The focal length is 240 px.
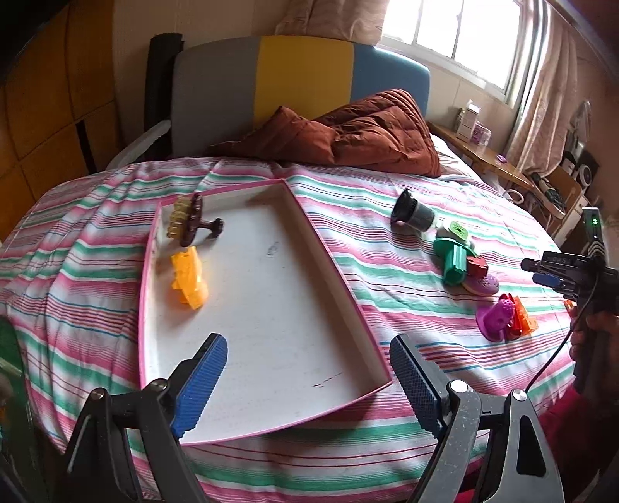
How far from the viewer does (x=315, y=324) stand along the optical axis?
0.219m

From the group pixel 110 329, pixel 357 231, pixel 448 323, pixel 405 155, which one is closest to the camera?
pixel 110 329

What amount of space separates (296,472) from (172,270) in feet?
0.786

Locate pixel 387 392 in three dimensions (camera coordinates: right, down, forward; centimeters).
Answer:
(7.0, 10.8, 18.0)

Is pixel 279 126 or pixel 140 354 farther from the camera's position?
pixel 279 126

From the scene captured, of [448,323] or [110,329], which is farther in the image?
[448,323]

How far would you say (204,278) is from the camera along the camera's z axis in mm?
240

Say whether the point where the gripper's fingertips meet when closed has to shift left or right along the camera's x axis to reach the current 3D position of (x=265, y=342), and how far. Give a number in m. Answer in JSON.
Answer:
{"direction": "left", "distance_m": 0.037}

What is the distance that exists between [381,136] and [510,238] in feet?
1.261

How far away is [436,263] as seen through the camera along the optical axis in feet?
1.006

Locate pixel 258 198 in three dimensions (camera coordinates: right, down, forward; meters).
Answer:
(-0.073, -0.105, 0.335)

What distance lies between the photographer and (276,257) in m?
0.268

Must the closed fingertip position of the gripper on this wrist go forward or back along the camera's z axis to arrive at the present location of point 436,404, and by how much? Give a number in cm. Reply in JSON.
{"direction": "back", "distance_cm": 7.2}

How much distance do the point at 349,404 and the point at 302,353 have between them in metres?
0.063

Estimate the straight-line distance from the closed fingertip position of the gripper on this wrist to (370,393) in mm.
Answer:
77

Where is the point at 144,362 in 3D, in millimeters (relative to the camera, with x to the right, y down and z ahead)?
(-133, 75, 150)

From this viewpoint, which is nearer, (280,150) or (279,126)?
(279,126)

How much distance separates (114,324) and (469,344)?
15.89 inches

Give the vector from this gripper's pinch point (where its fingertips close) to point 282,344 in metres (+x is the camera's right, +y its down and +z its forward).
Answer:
(-0.021, 0.032, 0.073)

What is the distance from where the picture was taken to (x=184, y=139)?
822 millimetres

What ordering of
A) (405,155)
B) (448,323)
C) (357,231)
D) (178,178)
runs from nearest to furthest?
(448,323)
(357,231)
(178,178)
(405,155)

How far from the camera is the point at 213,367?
0.089m

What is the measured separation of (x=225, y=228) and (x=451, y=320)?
0.305 metres

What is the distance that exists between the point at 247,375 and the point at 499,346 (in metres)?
0.301

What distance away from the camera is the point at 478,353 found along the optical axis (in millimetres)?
214

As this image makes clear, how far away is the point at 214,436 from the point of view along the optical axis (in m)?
0.143

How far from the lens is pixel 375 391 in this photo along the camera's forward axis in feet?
0.510
